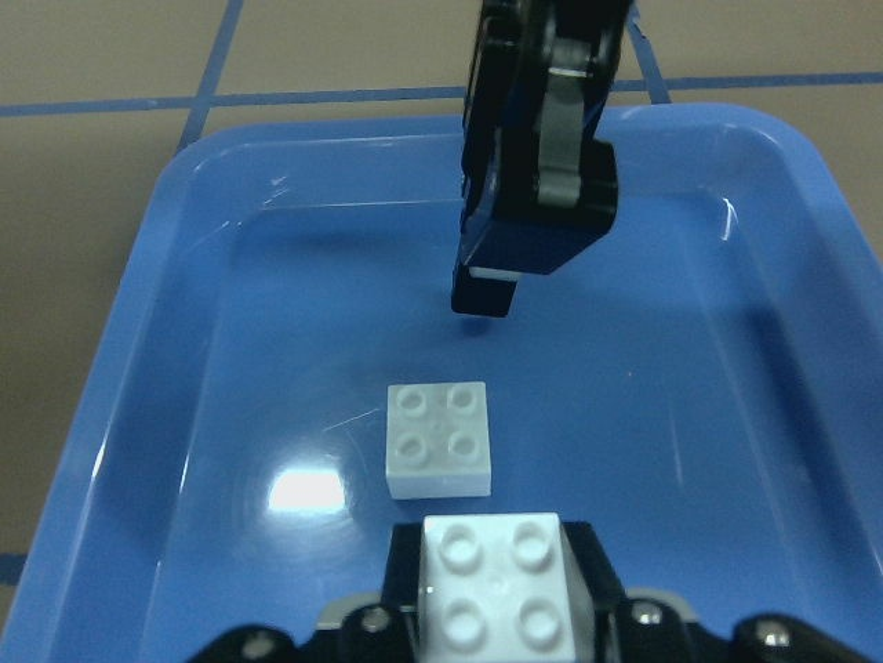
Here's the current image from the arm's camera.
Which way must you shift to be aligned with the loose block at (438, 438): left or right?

left

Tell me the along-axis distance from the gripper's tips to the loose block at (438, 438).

~4.0 cm

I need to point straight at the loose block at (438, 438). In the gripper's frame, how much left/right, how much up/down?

left: 1.4 cm, then up: 2.0 cm

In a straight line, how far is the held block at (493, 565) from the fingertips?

~2.3 cm

